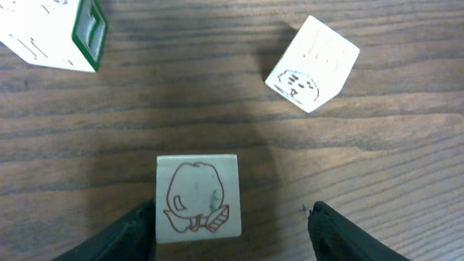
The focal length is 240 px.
Prompt: By how much should the gripper move forward to bring its tips level with the green-sided block at (58, 32), in inches? Leave out the unit.
Response: 1.1

Prompt: How far must the arm move sideways so the gripper is aligned with the tilted pale block at (312, 64), in inches?
Response: right: 1.5

Prompt: What's the lateral misalignment of the green-sided block at (58, 32) relative to the jaws, in inches?
Response: left: 2.7

Prompt: In the left-right direction, how far is the red line drawing from the fingers, in inches?
Response: left: 0.5

Prompt: How far ahead along the tool axis is the tilted pale block at (312, 64) from the TCP, in inches? Leave out the unit.
Response: 1.6

Prompt: Robot, how far up or down in your own frame do you need to shift to line up with the red line drawing, in inches?
Response: up: 0.6

Prompt: The red line drawing — depth, in inches? Leave out the unit.
Response: 3.3

Prompt: State the up/down offset of the green-sided block at (58, 32) from the gripper's pointing line in the gripper's frame. Answer in inches.
Response: up: 2.6

